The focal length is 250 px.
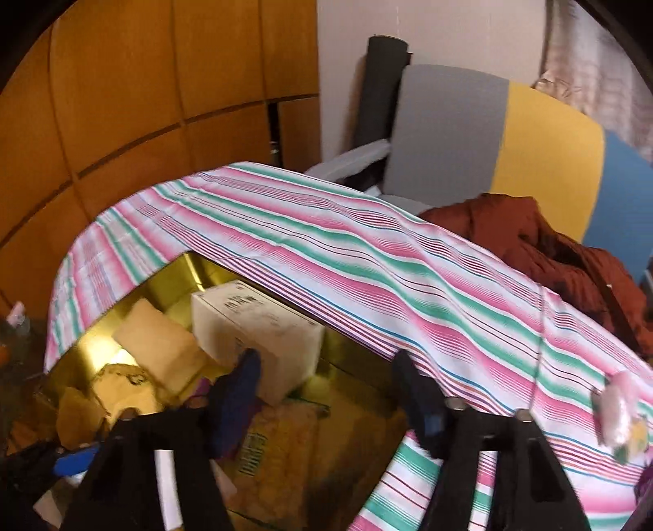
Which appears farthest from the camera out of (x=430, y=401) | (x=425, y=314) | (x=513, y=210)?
(x=513, y=210)

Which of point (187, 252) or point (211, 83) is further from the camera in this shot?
point (211, 83)

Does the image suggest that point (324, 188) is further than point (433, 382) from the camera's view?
Yes

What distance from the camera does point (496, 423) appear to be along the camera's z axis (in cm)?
6.2

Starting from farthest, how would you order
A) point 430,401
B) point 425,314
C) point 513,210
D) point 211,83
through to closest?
1. point 211,83
2. point 513,210
3. point 425,314
4. point 430,401

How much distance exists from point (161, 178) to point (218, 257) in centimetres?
56.4

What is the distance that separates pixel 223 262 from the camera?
310mm

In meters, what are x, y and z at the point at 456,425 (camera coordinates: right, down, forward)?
(0.041, 0.044, 0.062)

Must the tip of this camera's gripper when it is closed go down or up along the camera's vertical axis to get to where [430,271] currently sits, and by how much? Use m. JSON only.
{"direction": "up", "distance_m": 0.052}

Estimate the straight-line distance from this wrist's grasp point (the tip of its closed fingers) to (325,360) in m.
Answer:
0.074

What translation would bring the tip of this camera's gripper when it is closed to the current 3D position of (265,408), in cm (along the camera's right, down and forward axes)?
(-4.2, 4.9, 2.8)

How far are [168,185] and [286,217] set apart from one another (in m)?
0.403

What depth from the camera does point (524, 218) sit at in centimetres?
34.3

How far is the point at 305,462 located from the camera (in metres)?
0.132

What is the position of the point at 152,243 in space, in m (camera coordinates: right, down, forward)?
(-0.299, -0.073, 0.357)

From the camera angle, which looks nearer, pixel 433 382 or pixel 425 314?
pixel 433 382

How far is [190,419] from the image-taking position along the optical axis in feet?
0.216

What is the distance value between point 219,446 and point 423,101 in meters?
0.941

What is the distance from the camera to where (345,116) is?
1050 mm

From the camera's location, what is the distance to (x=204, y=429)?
0.212 feet

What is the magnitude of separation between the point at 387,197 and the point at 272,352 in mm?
828

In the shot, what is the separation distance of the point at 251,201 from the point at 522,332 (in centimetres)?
45.5

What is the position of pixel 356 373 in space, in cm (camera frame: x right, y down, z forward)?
(2.4, 6.8, 18.5)

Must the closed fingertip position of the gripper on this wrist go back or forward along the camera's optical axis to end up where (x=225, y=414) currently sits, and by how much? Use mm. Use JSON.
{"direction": "back", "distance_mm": 57}

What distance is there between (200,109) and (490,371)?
0.952 m

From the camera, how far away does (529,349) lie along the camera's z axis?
0.189 meters

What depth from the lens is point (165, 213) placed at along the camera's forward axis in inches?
17.08
